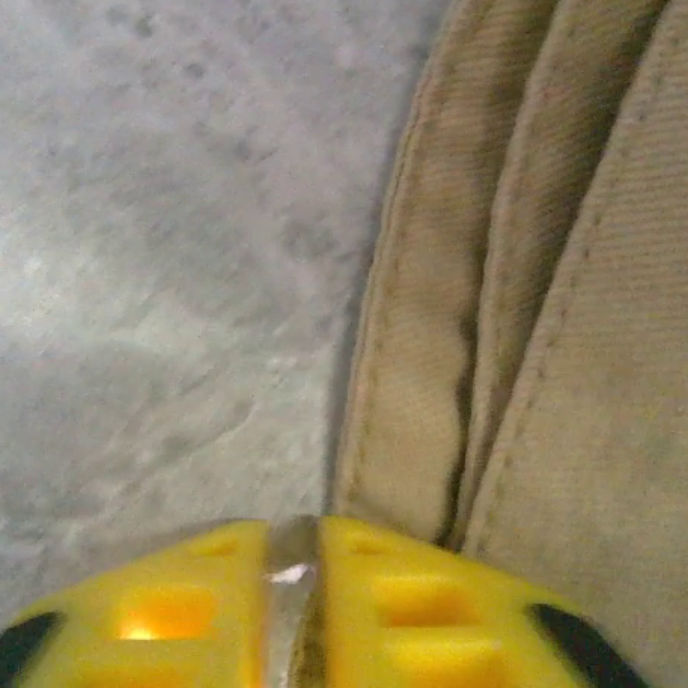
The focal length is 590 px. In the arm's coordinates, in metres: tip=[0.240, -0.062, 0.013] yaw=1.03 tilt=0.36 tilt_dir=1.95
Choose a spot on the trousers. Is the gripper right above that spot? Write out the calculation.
Trousers: pixel (574, 342)
Where the gripper would land: (285, 543)
Gap right in the picture ≈ 0.045 m
Gap up in the picture ≈ 0.032 m
Picture right, in the arm's axes = (cos(yaw), sin(yaw)) = (cos(1.03), sin(1.03)) = (0.515, 0.857)
Picture up, in the arm's axes = (-sin(yaw), cos(yaw)) = (-0.857, 0.515)
Move = gap right * picture right + gap up * picture up = 0.045 * (0.515, 0.857) + 0.032 * (-0.857, 0.515) = (-0.004, 0.055) m
New position = tip + move = (0.240, -0.062) + (-0.004, 0.055) = (0.236, -0.007) m
Length of the move = sqrt((-0.004)^2 + 0.055^2) = 0.055 m
Lined up (within 0.02 m)? 0.055 >= 0.02, so no
